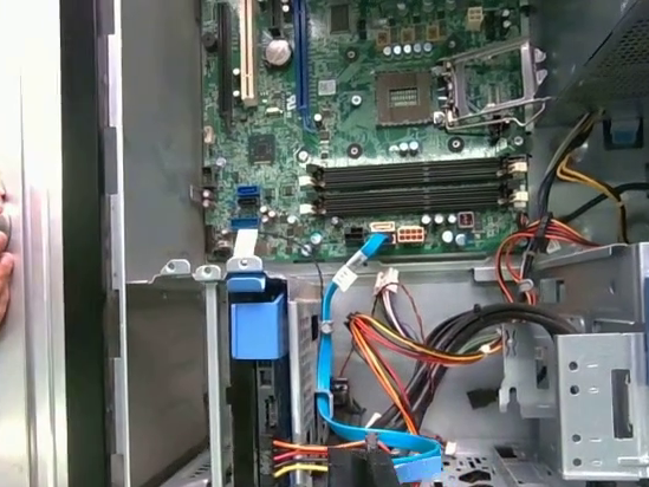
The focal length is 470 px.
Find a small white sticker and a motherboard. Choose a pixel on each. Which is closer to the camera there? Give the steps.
Small white sticker: pixel (344, 277), depth ≈ 30.4 cm
Motherboard: pixel (363, 117), depth ≈ 35.6 cm
Comparison: 30.4 < 35.6
Closer to the camera: small white sticker
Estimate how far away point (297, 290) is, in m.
0.249
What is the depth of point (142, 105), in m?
0.291
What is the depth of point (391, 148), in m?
0.353
